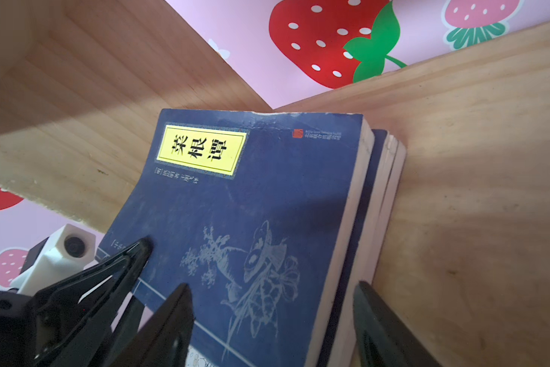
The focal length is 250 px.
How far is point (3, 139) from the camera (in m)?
0.18
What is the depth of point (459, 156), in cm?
13.1
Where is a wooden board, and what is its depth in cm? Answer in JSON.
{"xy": [508, 266], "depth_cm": 9.6}
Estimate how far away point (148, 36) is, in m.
0.25
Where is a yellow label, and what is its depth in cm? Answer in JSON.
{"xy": [203, 148], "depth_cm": 18.6}
